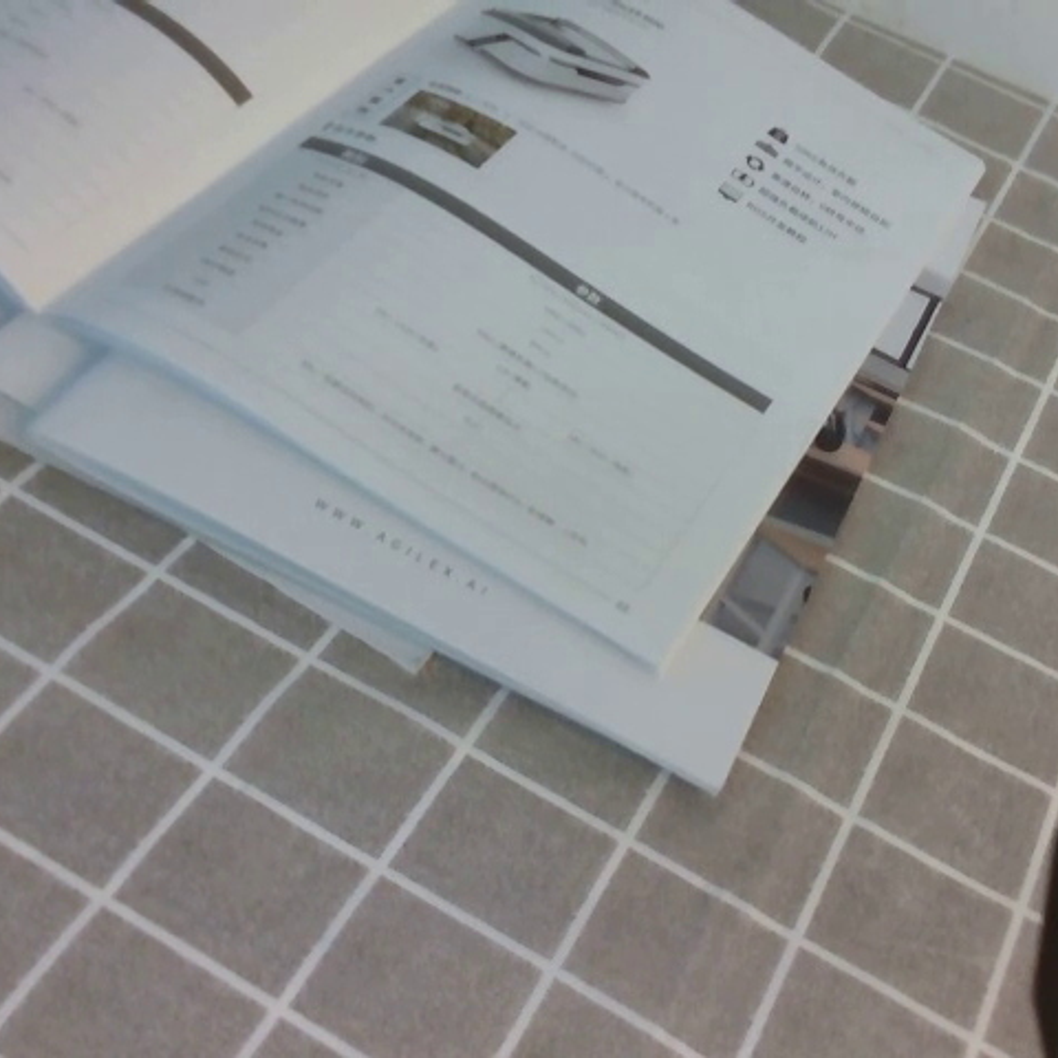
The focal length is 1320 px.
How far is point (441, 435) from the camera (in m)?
0.39
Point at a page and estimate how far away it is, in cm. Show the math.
Pixel: (563, 298)
Opposite edges: (329, 117), (818, 424)
Size in pixels = sqrt((818 - 329)^2 + (424 - 117)^2) = 577 px
Actual size ≈ 20.0 cm
Distance from the camera = focal length * actual size / size in pixels = 1320 * 20.0 / 577 = 45.8 cm
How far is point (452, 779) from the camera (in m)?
0.34
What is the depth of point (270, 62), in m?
0.46
